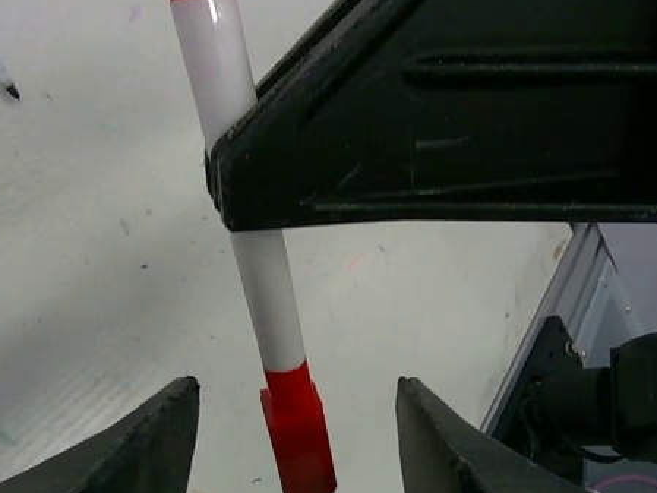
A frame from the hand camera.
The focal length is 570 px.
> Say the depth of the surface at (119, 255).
The camera is 264 mm from the surface at (119, 255).
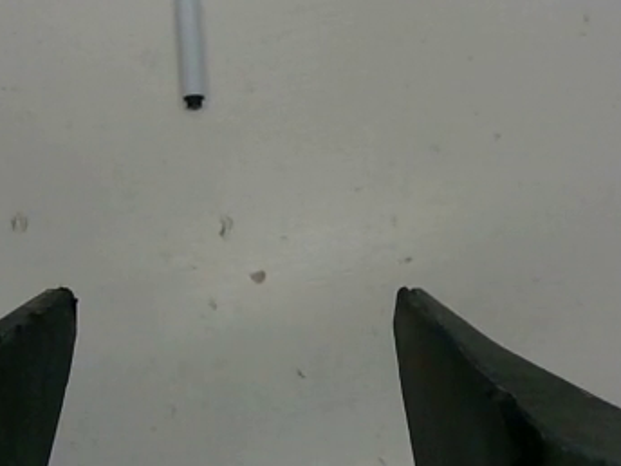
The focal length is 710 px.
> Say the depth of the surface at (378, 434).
The camera is 325 mm from the surface at (378, 434).
